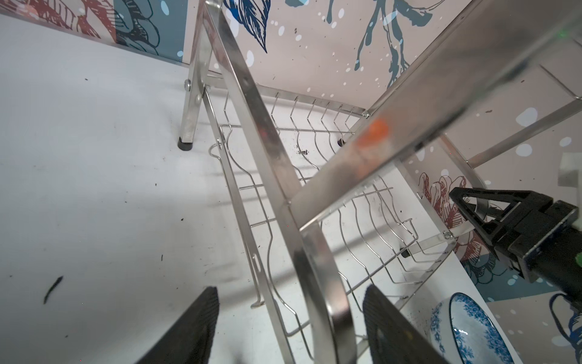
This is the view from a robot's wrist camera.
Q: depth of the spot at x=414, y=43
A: 49.3 cm
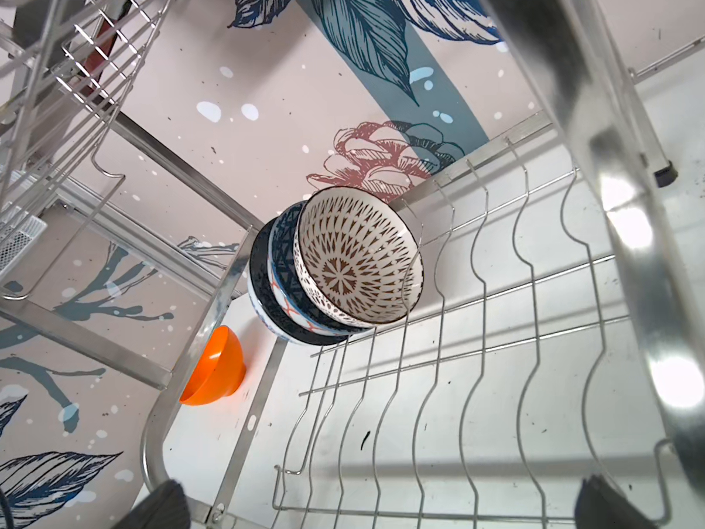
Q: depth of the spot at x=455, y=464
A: 26.1 cm
